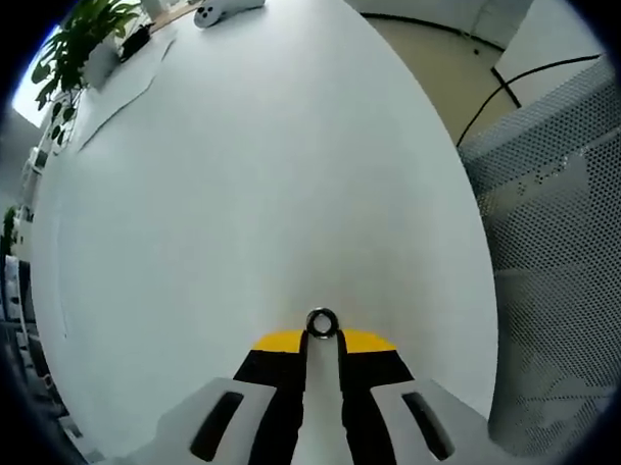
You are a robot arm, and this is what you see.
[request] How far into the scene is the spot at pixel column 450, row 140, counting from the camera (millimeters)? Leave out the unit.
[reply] 136
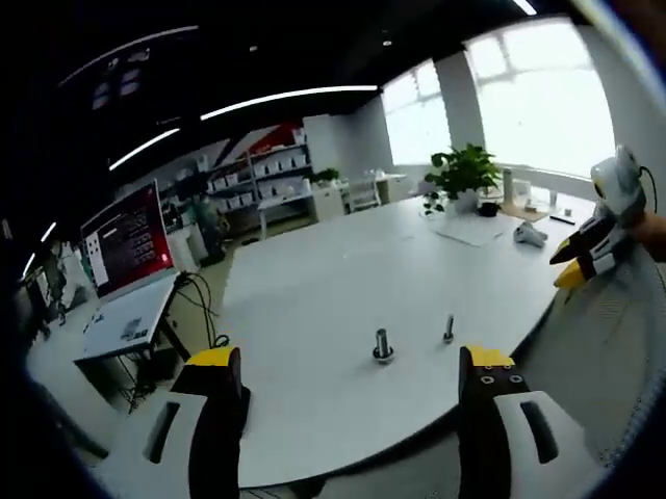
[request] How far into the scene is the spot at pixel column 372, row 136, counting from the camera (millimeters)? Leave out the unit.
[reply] 4596
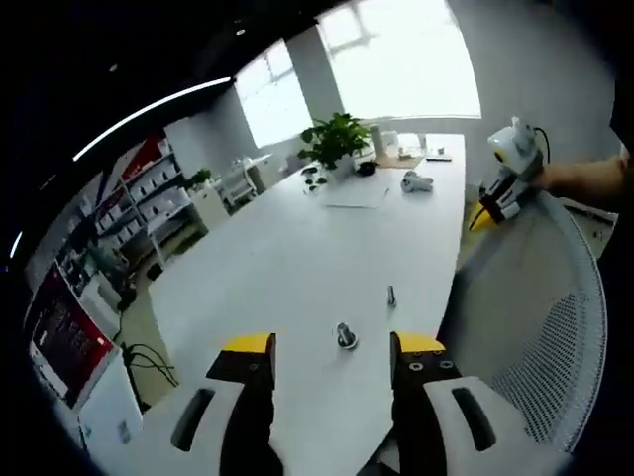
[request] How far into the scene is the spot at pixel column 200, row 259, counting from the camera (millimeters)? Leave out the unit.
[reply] 863
